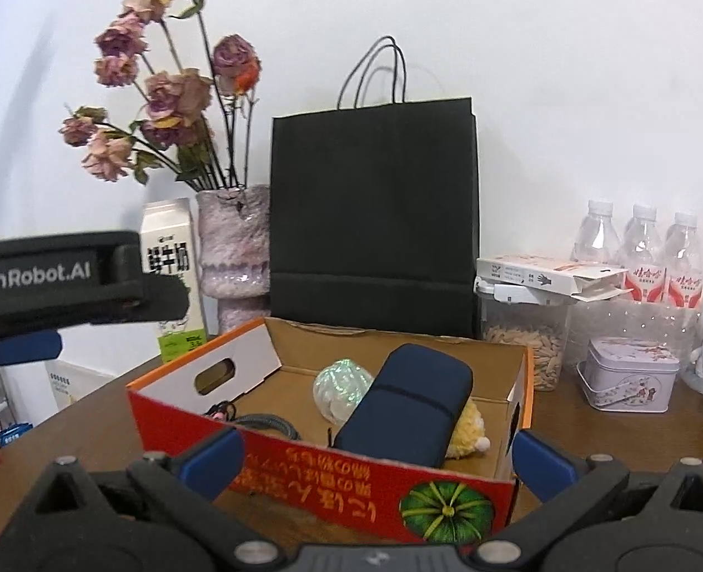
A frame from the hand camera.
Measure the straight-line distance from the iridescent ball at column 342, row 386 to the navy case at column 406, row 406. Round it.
Roughly 11 cm.
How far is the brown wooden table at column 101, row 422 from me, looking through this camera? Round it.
Roughly 40 cm.
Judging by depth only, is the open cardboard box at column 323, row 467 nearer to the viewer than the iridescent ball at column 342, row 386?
Yes.
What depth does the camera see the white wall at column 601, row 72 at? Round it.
Roughly 42 cm.
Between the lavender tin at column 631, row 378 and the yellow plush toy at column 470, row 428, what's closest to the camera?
The yellow plush toy.
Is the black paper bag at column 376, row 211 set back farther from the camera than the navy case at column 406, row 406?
Yes.
